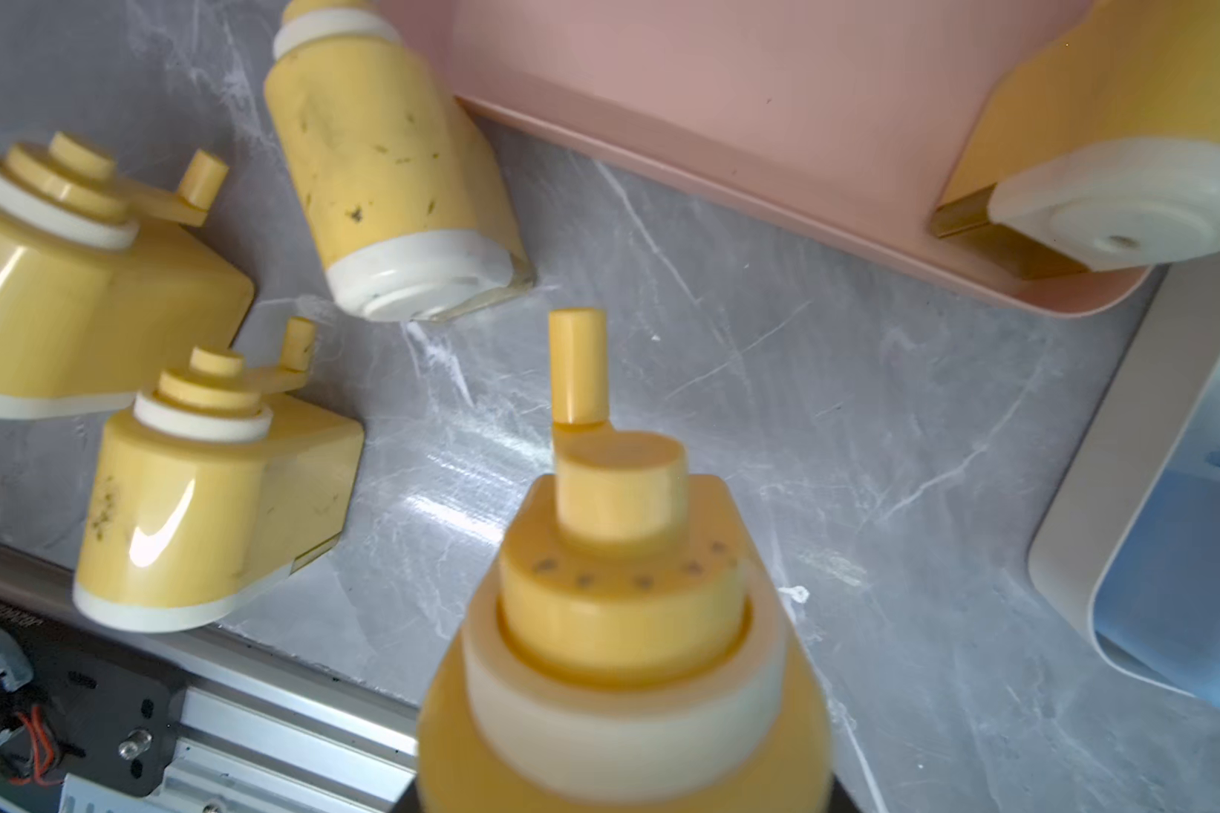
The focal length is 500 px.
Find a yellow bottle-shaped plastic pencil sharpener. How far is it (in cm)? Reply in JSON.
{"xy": [223, 487], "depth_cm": 15.7}
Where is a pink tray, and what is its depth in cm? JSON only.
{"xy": [797, 109], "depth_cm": 19.7}
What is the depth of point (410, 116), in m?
0.134
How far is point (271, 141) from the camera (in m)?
0.211
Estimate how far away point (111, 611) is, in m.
0.152
